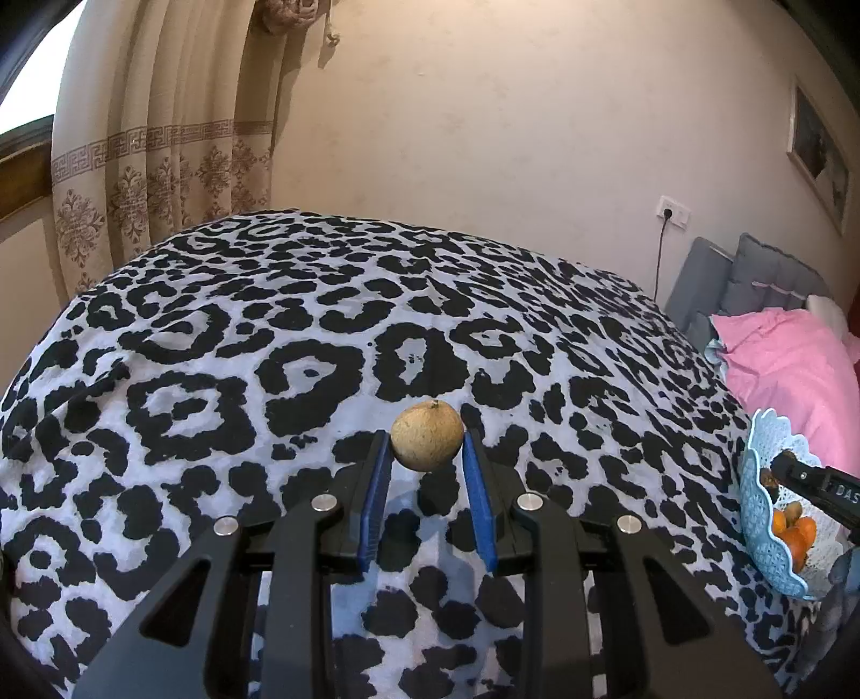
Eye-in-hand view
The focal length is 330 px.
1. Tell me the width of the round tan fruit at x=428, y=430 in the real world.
The real width of the round tan fruit at x=428, y=430 is roughly 2.7 cm.
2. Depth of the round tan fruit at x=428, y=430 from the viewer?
Relative to the camera, the round tan fruit at x=428, y=430 sits at a depth of 11.2 cm.
